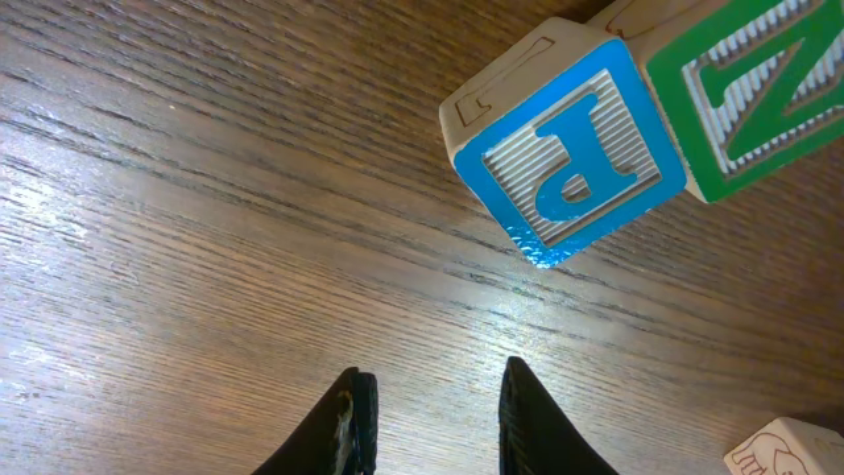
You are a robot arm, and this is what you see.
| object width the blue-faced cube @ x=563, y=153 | 0.030 m |
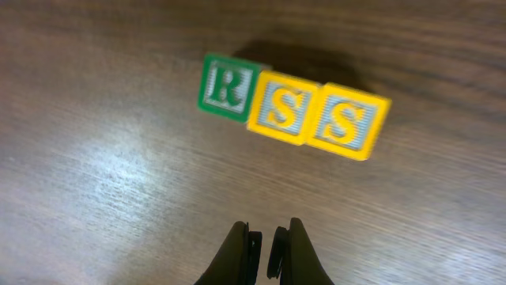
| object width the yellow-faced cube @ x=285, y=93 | 0.030 m |
